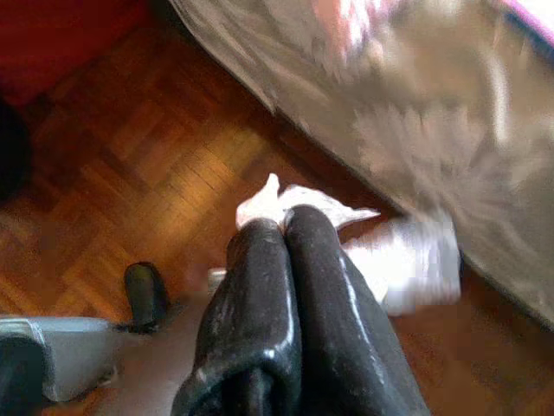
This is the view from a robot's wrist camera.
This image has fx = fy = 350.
range to the point at (330, 45) ... 26.4cm.
camera distance the point at (255, 137) minus the point at (272, 222) ... 57.2cm.
direct distance the point at (255, 137)–the point at (272, 222) ... 58.8cm.
less depth (the point at (206, 192) vs the point at (390, 81)) ... The point at (390, 81).
Distance (the point at (390, 81), the point at (125, 212)) ... 56.3cm.
